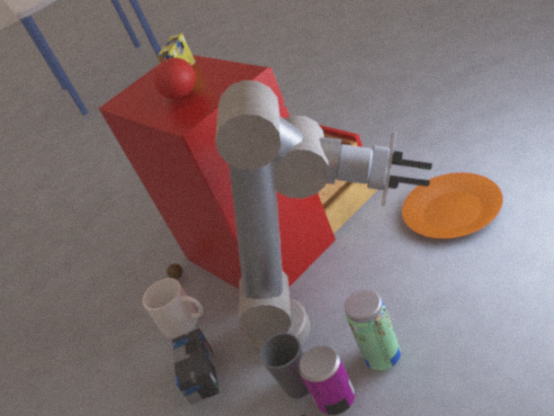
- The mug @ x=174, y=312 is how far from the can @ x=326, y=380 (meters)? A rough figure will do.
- approximately 0.4 metres
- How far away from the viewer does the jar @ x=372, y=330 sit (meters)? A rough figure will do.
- approximately 1.1 metres
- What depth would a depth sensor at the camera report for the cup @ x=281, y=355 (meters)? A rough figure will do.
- approximately 1.2 metres
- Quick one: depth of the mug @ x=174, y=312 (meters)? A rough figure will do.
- approximately 1.4 metres
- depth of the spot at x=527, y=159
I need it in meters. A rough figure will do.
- approximately 1.5 metres
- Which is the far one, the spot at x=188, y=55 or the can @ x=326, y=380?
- the spot at x=188, y=55
